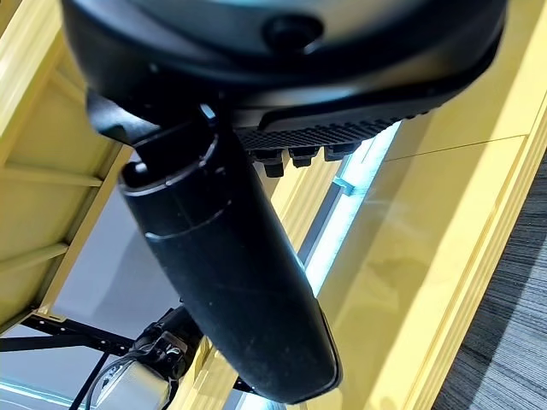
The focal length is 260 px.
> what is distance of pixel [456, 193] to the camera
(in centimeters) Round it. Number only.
58
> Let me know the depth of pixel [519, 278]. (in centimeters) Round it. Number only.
54
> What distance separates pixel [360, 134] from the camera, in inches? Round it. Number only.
3
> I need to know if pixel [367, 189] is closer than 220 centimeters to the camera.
Yep
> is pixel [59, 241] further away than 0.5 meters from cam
Yep
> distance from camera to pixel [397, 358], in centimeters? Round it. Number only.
54
